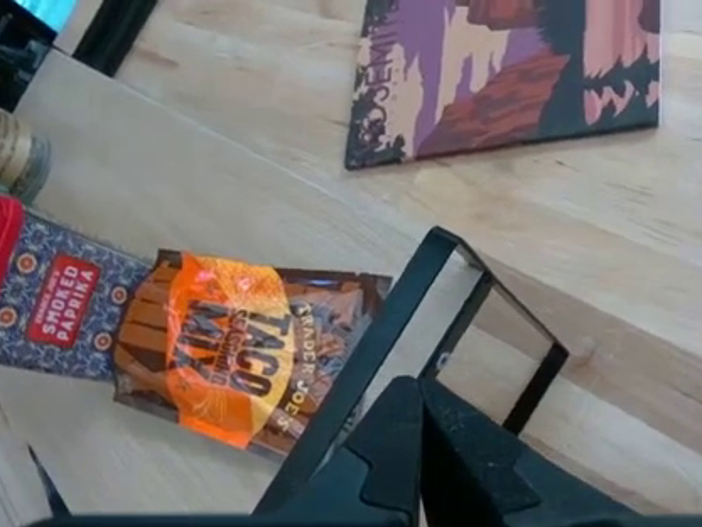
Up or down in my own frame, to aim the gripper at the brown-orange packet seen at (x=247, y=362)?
Move the gripper down.

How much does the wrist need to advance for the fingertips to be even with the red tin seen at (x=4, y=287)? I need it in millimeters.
Something like 104 mm.

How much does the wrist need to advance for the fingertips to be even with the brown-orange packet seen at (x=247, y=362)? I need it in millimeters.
Something like 104 mm.

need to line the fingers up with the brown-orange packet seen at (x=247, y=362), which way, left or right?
I'd say left.

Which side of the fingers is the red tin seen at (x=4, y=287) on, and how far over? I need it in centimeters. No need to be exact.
Something like 15 cm to the left.

